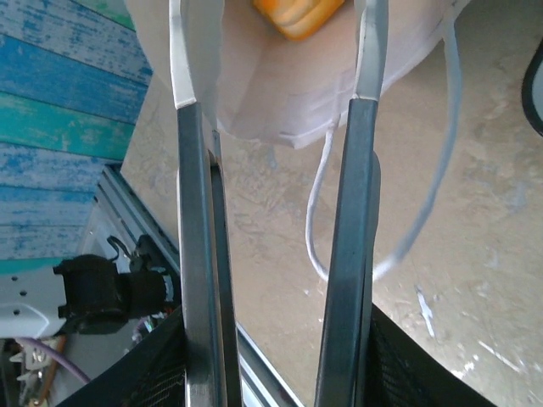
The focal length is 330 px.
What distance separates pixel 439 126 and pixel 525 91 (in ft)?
0.192

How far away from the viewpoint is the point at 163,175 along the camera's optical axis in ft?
1.680

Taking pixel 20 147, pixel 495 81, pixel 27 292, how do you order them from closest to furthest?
pixel 495 81 < pixel 27 292 < pixel 20 147

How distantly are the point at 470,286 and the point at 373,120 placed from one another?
0.663 ft

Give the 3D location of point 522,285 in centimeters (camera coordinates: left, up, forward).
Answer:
(-16.4, -5.5, 21.5)

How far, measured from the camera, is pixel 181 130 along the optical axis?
8.9 centimetres

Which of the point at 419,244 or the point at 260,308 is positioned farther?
the point at 260,308

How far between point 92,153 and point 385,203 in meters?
0.569

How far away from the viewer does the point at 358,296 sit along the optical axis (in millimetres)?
77

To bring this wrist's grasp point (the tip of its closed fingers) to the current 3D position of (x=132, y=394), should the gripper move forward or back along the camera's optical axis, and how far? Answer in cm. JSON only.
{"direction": "back", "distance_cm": 3.7}

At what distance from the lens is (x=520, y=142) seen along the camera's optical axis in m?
0.222

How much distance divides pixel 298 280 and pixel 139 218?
1.097 feet

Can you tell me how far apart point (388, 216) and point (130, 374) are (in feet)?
0.819

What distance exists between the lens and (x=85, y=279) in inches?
14.59

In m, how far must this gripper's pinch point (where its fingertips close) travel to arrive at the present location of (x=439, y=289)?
0.199

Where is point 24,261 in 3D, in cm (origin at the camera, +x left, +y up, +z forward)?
(49.1, -11.9, 65.3)

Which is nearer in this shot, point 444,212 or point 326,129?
point 326,129

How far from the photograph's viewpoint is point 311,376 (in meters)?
0.314

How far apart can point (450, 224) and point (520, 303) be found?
2.59 inches

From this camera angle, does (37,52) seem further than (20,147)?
No

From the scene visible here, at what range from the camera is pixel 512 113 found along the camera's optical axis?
0.225 m

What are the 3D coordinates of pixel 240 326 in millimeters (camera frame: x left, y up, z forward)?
(36, -144, 381)

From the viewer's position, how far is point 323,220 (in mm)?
318

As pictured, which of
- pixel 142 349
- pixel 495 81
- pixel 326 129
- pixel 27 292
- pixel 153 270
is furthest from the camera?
pixel 153 270

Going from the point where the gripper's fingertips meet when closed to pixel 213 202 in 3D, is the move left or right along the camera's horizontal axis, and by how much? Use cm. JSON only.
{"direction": "left", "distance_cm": 1.8}

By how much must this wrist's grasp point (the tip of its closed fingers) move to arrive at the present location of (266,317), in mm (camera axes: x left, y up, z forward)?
(7, -91, 260)

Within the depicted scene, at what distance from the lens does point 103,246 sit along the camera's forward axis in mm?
633
